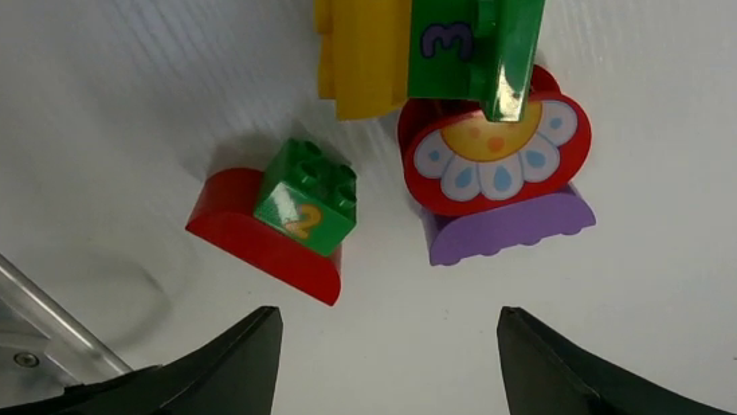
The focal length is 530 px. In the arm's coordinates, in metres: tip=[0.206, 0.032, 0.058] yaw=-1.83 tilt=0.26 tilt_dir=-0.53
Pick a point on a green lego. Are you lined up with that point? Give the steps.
Green lego: at (305, 199)
Where the gripper would land: (374, 184)
Offset right in the picture ≈ -0.025 m
Offset up in the picture ≈ 0.012 m (as if seen from straight overhead; perspective puts the point's pixel below the landing spot)
Picture right, in the arm's axes = (cos(yaw), sin(yaw)) = (cos(-1.83), sin(-1.83)) = (-0.256, -0.967)
Picture up, in the arm's axes = (-sin(yaw), cos(yaw)) = (0.967, -0.256)
Move = offset right × picture right + offset up × picture up = -0.025 × (-0.256, -0.967) + 0.012 × (0.967, -0.256) = (0.018, 0.021) m
New position = tip + move = (0.206, 0.032) + (0.018, 0.021) = (0.224, 0.053) m
Length of the move = √(0.018² + 0.021²) = 0.028 m
Lined up (within 0.02 m)? 0.028 ≥ 0.02, so no
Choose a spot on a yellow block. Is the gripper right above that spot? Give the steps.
Yellow block: at (363, 7)
Where the gripper would land: (374, 184)
Offset right in the picture ≈ -0.003 m
Offset up in the picture ≈ 0.079 m
Picture right, in the arm's axes = (cos(yaw), sin(yaw)) = (cos(-1.83), sin(-1.83)) = (-0.256, -0.967)
Picture up, in the arm's axes = (-sin(yaw), cos(yaw)) = (0.967, -0.256)
Move = offset right × picture right + offset up × picture up = -0.003 × (-0.256, -0.967) + 0.079 × (0.967, -0.256) = (0.077, -0.017) m
New position = tip + move = (0.206, 0.032) + (0.077, -0.017) = (0.283, 0.015) m
Length of the move = √(0.077² + (-0.017)²) = 0.079 m
Lined up (within 0.02 m)? 0.079 ≥ 0.02, so no
